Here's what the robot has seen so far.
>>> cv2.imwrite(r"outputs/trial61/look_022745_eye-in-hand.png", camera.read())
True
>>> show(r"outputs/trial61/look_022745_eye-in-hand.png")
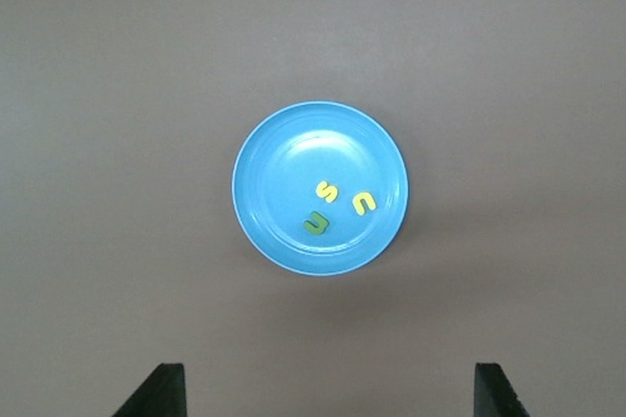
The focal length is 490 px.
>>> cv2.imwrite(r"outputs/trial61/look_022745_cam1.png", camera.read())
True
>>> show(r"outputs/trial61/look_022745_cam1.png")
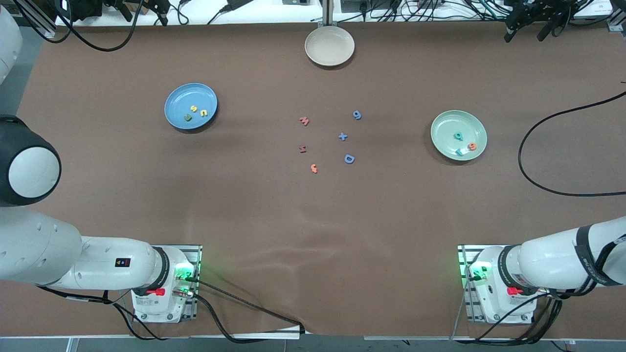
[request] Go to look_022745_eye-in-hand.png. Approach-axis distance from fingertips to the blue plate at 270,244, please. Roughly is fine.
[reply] around 403mm
